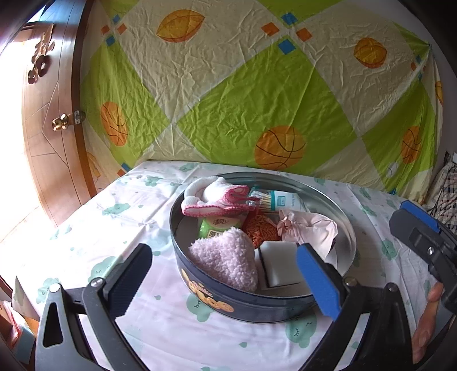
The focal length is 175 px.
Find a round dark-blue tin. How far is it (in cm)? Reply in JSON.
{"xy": [200, 288], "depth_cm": 16.1}
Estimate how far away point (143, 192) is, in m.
0.393
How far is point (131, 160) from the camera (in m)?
0.583
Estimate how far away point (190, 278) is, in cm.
16.8
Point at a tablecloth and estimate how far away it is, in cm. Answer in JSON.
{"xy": [129, 205], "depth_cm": 33.9}
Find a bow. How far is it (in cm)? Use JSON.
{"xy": [309, 228], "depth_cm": 22.4}
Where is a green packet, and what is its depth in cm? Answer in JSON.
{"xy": [217, 225], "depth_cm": 22.5}
